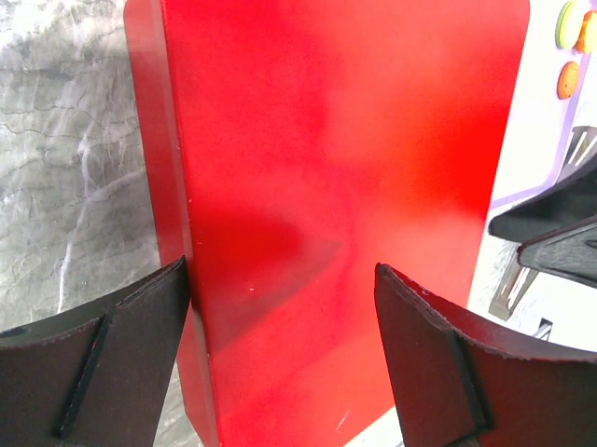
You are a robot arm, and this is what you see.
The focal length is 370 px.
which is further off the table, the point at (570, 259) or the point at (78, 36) the point at (570, 259)
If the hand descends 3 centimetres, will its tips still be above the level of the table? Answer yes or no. yes
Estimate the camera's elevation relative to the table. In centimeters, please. 18.2 centimetres
